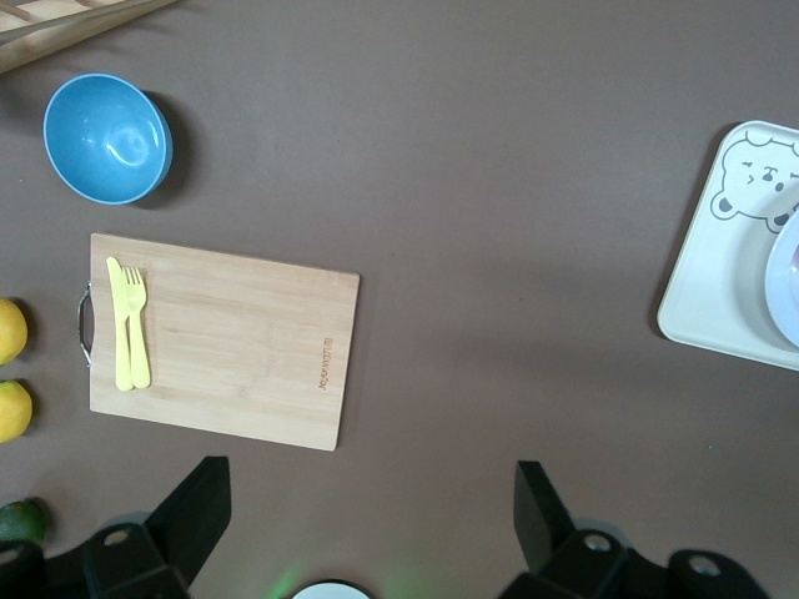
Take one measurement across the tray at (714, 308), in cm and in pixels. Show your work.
Real size ≈ 26.5 cm
Opposite edges: (728, 134), (728, 353)
Size in the image = 353 - 134 = 219 px
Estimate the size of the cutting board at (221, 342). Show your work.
Real size ≈ 32.6 cm
Opposite edges: (94, 323), (347, 362)
Size in the image = √((347 - 94)² + (362 - 323)²) = 256 px
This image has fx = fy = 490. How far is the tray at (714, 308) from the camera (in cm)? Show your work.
Depth = focal length × real size / size in the image = 490 × 26.5 / 219 = 59.3 cm
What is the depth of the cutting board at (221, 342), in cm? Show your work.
Depth = focal length × real size / size in the image = 490 × 32.6 / 256 = 62.4 cm
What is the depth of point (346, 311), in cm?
59.7
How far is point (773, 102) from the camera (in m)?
0.545
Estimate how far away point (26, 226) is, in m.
0.597
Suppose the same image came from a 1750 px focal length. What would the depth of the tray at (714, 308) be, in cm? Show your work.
Depth = focal length × real size / size in the image = 1750 × 26.5 / 219 = 211.8 cm
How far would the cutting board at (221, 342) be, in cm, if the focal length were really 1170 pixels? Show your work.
Depth = focal length × real size / size in the image = 1170 × 32.6 / 256 = 149.0 cm
